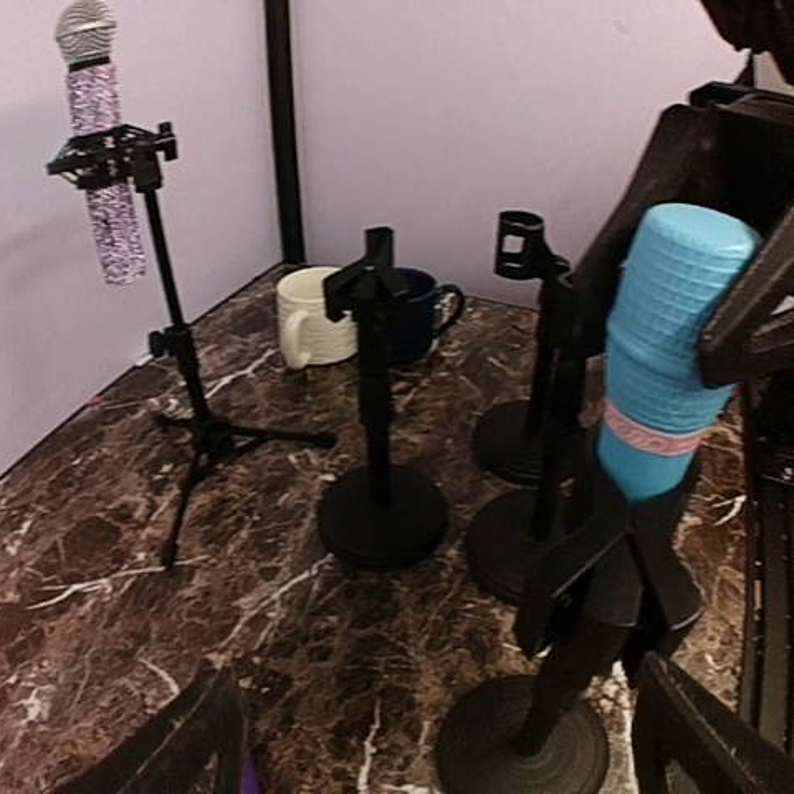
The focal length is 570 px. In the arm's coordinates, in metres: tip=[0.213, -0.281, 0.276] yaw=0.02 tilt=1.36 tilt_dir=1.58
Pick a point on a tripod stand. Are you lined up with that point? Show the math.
Tripod stand: at (114, 156)
Going straight down, the gripper lands: below the picture
Offset right in the picture ≈ -0.227 m
Offset up in the picture ≈ 0.337 m
Picture right, in the arm's axes = (cos(yaw), sin(yaw)) = (cos(0.02), sin(0.02)) = (1.000, 0.020)
Picture up, in the arm's axes = (-sin(yaw), cos(yaw)) = (-0.020, 1.000)
Move = offset right * picture right + offset up * picture up = -0.227 * (1.000, 0.020) + 0.337 * (-0.020, 1.000) = (-0.234, 0.332) m
Goal = tip + move = (0.213, -0.281) + (-0.234, 0.332) = (-0.021, 0.051) m
Distance to move = sqrt((-0.234)^2 + 0.332^2) = 0.406 m
Lined up (within 0.02 m)? 0.406 >= 0.02, so no
